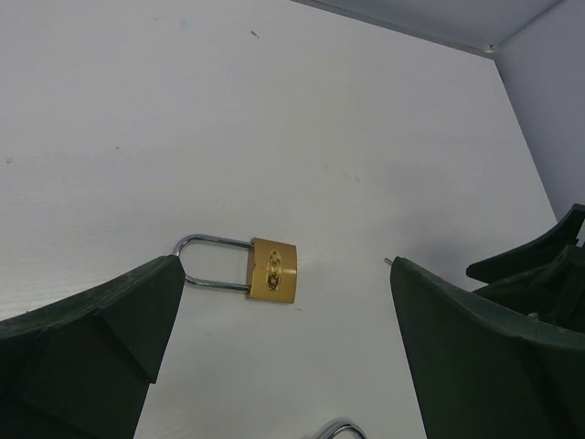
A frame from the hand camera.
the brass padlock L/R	left
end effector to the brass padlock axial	3 inches
